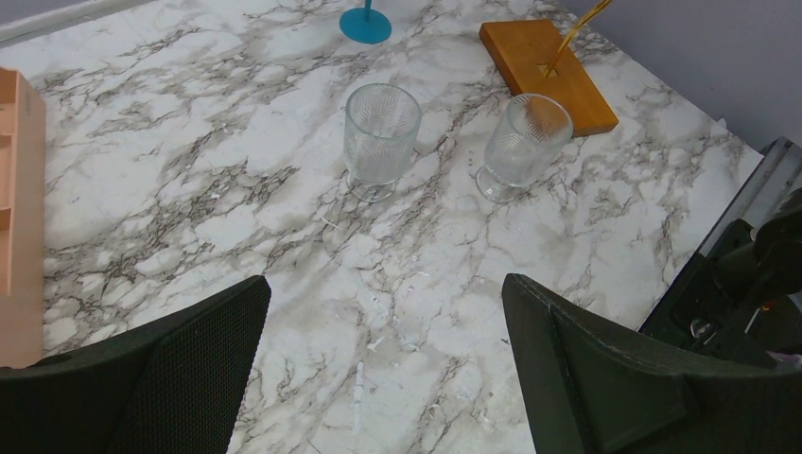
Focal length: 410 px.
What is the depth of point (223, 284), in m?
0.383
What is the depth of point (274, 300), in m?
0.384
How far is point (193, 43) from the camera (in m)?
0.513
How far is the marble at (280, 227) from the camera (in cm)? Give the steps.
Actual size ~ 74.1 cm
Endpoints: (46, 227), (709, 227)
Apparent size = 709 - 46 = 663 px
Distance from the camera = focal length * actual size / apparent size = 410 * 74.1 / 663 = 45.8 cm
